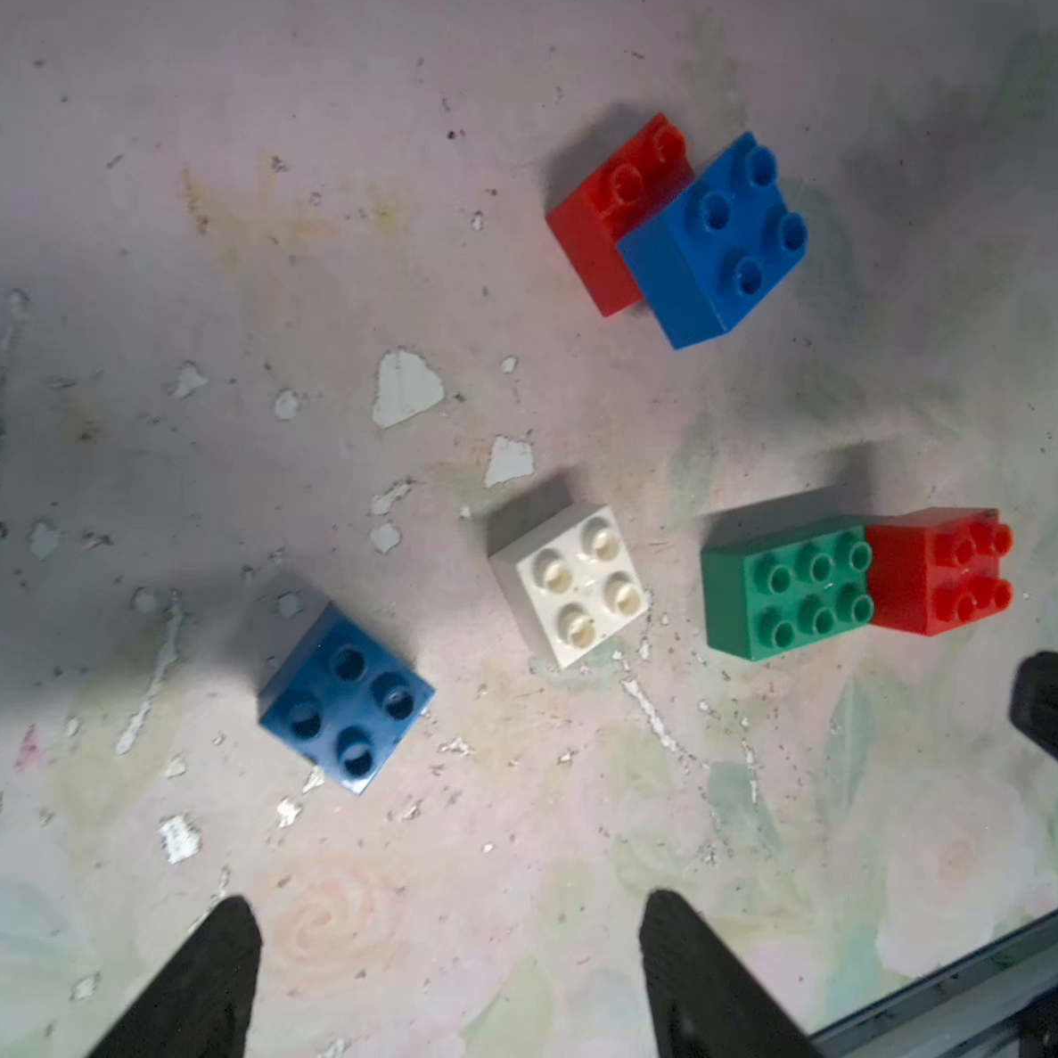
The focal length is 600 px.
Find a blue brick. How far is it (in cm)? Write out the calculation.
Pixel: (719, 246)
Endpoints: (676, 196), (763, 297)
Apparent size = sqrt((763 - 676)^2 + (297 - 196)^2) = 133 px
Physical size ≈ 3.0 cm
Distance from the camera = focal length * physical size / apparent size = 600 * 3.0 / 133 = 13.5 cm
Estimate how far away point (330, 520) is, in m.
0.16
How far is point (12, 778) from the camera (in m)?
0.14
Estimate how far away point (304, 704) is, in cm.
13.8
